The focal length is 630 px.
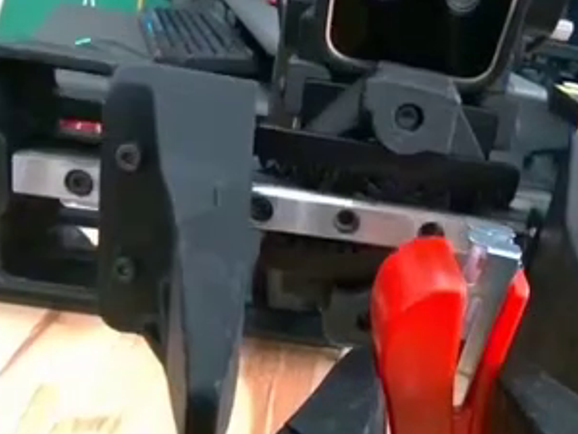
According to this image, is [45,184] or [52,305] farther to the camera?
[52,305]

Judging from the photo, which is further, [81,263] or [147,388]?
[147,388]

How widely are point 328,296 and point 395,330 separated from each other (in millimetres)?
81

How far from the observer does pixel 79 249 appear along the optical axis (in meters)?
0.167

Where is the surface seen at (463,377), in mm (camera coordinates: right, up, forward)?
(26, -24, 89)

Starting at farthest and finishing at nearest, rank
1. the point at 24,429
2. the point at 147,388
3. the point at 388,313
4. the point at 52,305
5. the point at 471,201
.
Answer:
the point at 52,305
the point at 147,388
the point at 24,429
the point at 471,201
the point at 388,313

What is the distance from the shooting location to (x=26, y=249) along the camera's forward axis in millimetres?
163

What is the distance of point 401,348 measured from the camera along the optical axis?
0.275ft

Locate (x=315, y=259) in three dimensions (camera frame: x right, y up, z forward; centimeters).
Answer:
(0.7, -1.1, 15.8)

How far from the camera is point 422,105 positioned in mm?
143

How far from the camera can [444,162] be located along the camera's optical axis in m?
0.150

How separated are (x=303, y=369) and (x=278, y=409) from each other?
51 millimetres

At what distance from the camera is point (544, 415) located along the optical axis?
0.233 feet

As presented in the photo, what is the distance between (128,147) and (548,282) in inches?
3.42

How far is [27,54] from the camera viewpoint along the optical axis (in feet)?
0.491

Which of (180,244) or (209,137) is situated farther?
(209,137)

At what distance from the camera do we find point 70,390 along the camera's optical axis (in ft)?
1.362

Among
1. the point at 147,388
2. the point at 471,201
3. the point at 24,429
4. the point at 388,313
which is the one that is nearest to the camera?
the point at 388,313

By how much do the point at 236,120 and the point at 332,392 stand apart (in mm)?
63

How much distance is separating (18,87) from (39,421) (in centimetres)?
29.1

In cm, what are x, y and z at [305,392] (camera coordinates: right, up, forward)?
(1.2, -12.6, 44.1)

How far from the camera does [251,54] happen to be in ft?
3.548

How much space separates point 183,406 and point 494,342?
0.044 meters
